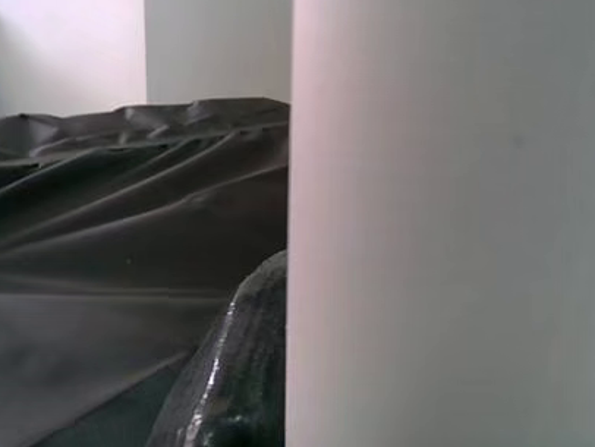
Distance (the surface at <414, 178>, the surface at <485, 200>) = 0.7 cm.
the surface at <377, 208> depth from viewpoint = 5.6 cm.
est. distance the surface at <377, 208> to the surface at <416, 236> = 0.5 cm.
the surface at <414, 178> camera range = 5.3 cm.
